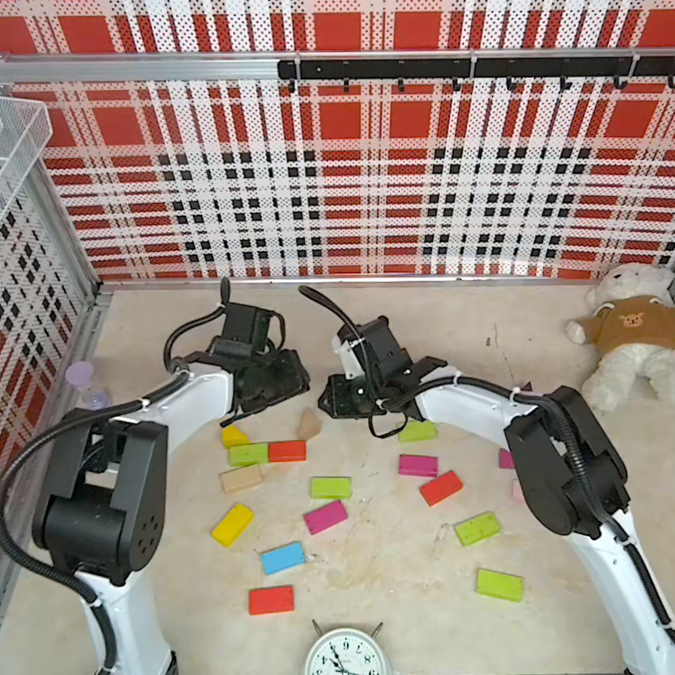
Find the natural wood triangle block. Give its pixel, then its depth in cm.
(309, 423), 102.8 cm
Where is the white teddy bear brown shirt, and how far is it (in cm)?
(634, 329), 105.8 cm
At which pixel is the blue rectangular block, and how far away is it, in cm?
(280, 558), 88.7 cm
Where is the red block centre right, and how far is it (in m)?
(438, 490), 0.953 m
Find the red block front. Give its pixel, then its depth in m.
(280, 600), 0.848 m
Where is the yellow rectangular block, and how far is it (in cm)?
(233, 523), 91.4 cm
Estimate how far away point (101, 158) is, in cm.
105.8
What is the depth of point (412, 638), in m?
0.81
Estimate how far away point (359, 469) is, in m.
0.98
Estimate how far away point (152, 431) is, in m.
0.54
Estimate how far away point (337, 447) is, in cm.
100.7
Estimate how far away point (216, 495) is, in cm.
95.0
